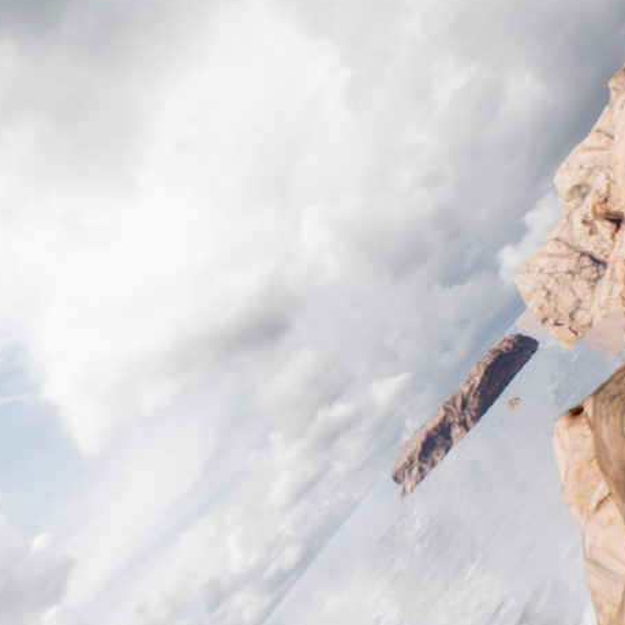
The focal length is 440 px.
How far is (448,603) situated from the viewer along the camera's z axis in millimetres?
82307

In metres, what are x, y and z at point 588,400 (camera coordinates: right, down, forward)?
(6.93, 2.13, 11.22)

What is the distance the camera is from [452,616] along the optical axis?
77.1 meters

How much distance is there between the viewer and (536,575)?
62763 millimetres

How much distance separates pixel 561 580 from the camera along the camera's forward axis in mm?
56877

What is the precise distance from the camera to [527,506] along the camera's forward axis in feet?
270

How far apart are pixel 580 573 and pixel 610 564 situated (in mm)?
52518

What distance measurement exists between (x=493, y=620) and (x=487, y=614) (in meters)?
2.52

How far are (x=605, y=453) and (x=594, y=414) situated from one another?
1.09 m

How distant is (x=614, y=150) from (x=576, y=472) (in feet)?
47.7

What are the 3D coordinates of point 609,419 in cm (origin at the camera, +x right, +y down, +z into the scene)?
(635, 223, 961)

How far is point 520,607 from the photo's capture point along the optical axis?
60.6 meters

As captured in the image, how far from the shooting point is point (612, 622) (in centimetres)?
1325

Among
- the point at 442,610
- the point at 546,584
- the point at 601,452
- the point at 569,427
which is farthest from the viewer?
the point at 442,610

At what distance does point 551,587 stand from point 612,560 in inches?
2202

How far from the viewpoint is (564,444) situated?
2775cm

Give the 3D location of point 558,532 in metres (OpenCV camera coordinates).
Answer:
(35.55, 31.33, 65.83)

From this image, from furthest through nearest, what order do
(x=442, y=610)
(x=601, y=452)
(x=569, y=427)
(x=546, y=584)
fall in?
(x=442, y=610) > (x=546, y=584) > (x=569, y=427) > (x=601, y=452)

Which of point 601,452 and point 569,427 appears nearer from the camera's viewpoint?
point 601,452

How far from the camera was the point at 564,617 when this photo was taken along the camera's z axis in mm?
51446

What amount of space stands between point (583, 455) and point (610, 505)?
844 centimetres

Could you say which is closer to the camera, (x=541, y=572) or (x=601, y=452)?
(x=601, y=452)
